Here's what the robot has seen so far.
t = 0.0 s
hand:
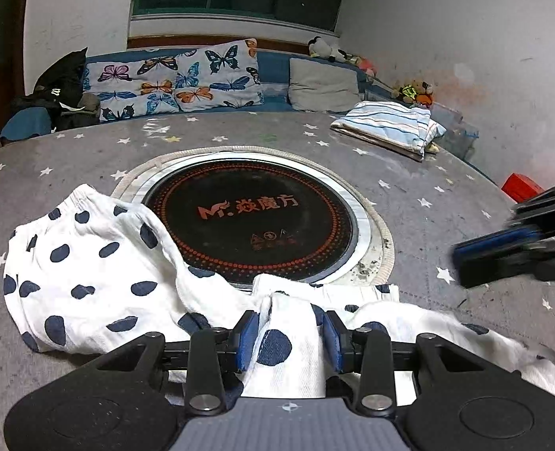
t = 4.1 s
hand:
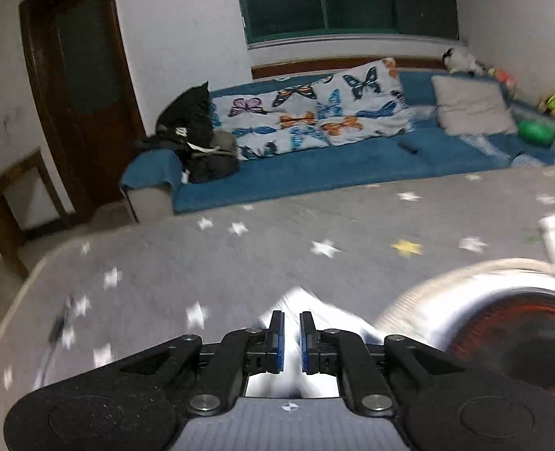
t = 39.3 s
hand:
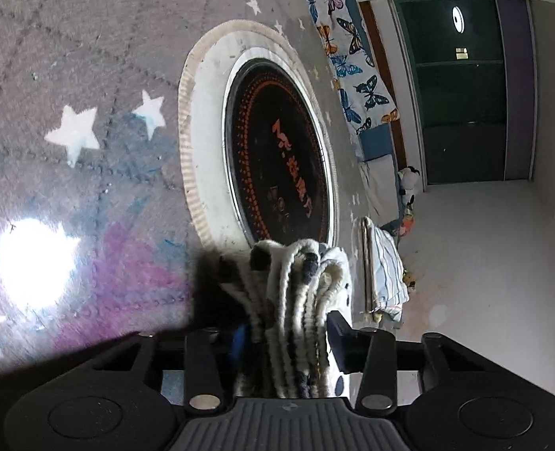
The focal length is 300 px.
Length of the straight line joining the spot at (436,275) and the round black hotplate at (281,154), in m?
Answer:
roughly 2.30 metres
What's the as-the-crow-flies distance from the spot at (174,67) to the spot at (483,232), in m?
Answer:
roughly 2.85 metres
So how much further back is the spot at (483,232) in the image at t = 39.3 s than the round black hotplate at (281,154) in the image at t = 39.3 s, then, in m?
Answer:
roughly 1.96 metres
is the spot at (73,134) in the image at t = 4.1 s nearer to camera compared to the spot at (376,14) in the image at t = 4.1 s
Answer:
yep
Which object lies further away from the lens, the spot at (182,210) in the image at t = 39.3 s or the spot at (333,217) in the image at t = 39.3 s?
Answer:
the spot at (333,217) in the image at t = 39.3 s
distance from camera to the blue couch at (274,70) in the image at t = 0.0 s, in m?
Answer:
roughly 1.88 metres
